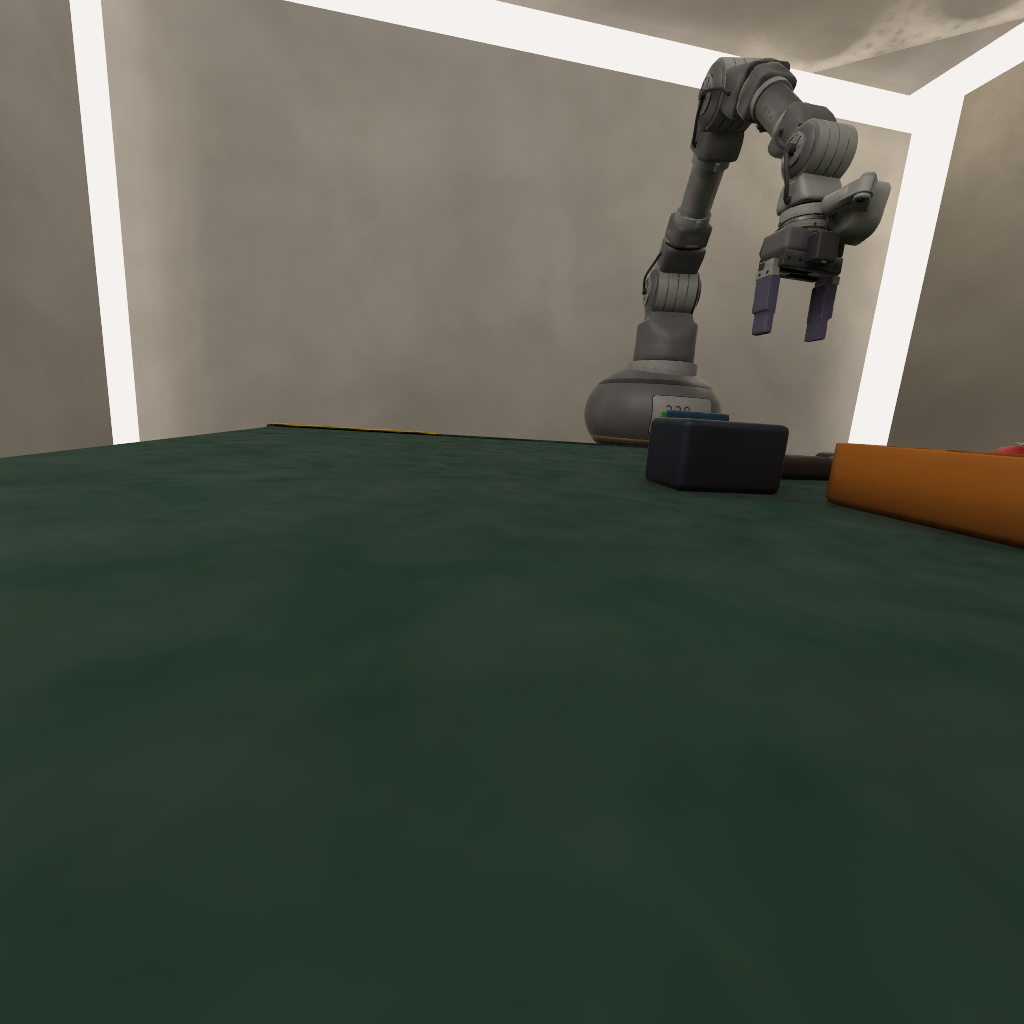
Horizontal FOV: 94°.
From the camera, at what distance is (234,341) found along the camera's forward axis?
6.825 feet

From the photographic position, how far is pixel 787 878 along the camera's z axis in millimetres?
54

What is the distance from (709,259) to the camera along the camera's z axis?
236.7cm

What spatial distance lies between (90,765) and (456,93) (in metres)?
2.68

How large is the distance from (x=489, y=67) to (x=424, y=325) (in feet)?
3.58

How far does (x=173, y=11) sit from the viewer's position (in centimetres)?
181.5

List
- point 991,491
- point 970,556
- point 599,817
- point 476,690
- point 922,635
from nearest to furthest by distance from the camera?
point 599,817 → point 476,690 → point 922,635 → point 970,556 → point 991,491

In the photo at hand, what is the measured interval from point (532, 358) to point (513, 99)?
42.44 inches

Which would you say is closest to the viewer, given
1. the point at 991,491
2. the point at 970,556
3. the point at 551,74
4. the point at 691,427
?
the point at 970,556

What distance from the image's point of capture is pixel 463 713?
0.08 m

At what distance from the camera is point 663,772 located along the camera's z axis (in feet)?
0.23

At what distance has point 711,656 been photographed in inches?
4.13

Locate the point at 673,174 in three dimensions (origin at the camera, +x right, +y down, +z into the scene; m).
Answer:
(0.762, -1.592, 2.254)

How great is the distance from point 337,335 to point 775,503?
2.20 metres

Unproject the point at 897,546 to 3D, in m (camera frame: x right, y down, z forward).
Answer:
(0.183, 0.016, 0.227)

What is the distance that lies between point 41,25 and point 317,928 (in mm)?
2477

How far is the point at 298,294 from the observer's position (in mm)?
2086

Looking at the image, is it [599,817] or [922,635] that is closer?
[599,817]

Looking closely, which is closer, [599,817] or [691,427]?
[599,817]

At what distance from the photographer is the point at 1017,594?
0.541 feet

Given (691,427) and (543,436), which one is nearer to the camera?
(691,427)

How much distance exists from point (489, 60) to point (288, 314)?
1.38m

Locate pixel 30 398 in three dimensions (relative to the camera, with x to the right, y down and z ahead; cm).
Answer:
(-144.8, -34.1, 143.7)
